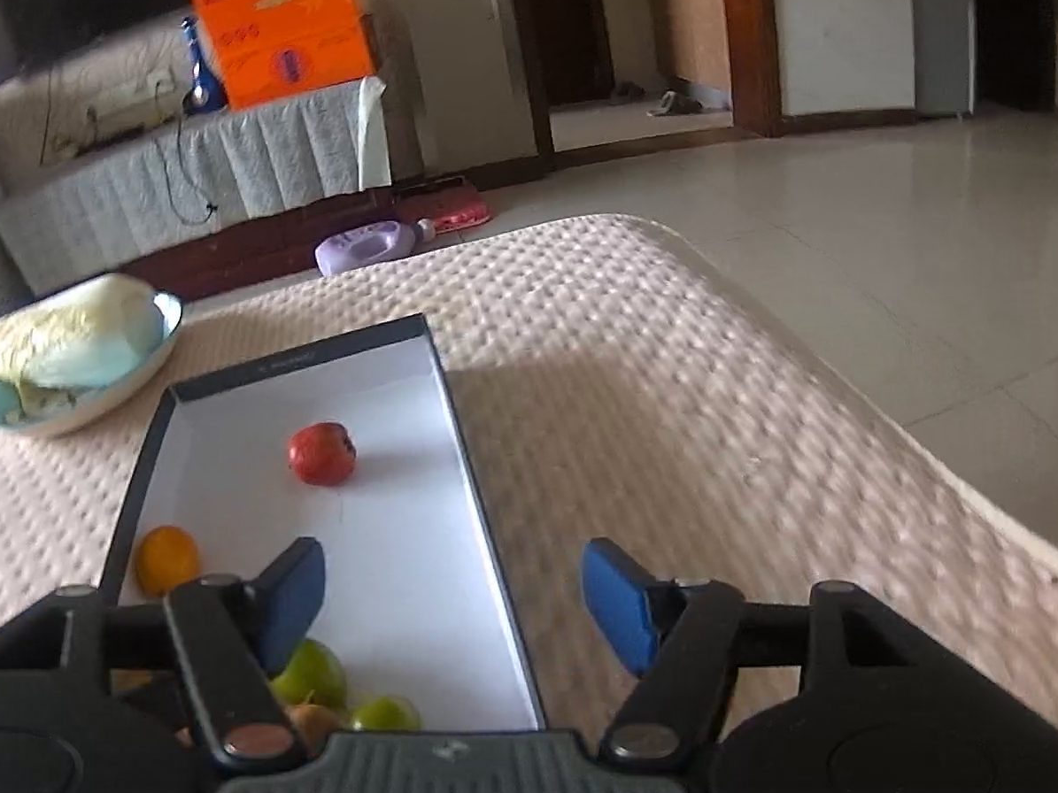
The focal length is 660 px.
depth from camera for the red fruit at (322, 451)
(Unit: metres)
roughly 0.331 m

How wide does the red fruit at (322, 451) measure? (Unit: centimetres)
roughly 3.6 cm

